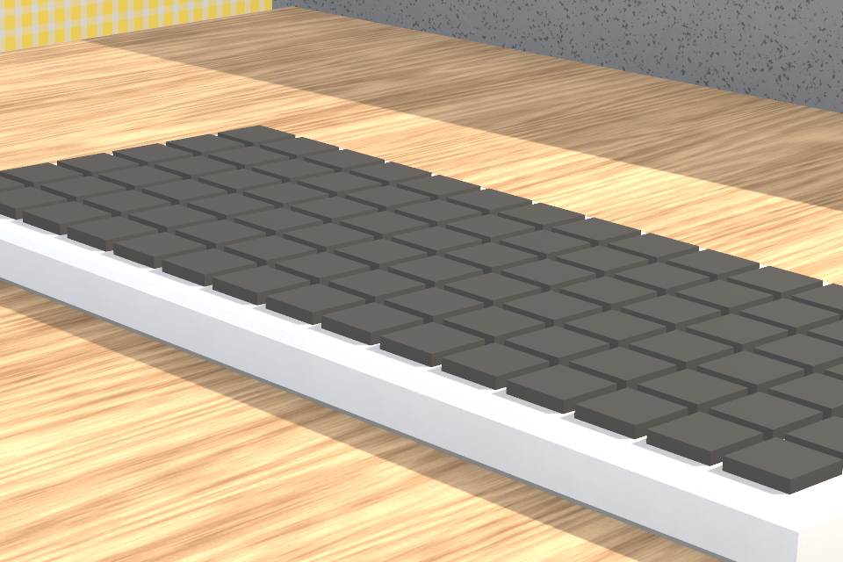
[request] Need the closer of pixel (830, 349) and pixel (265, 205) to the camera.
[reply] Pixel (830, 349)
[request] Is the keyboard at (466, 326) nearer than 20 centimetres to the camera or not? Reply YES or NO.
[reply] NO
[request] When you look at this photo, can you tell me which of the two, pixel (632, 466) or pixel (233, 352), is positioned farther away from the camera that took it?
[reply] Pixel (233, 352)
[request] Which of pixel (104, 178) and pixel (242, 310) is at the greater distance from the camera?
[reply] Pixel (104, 178)
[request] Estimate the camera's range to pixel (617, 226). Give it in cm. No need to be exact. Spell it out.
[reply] Sixty-one centimetres
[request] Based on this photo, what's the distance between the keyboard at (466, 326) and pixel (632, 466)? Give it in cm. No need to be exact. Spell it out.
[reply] Eight centimetres
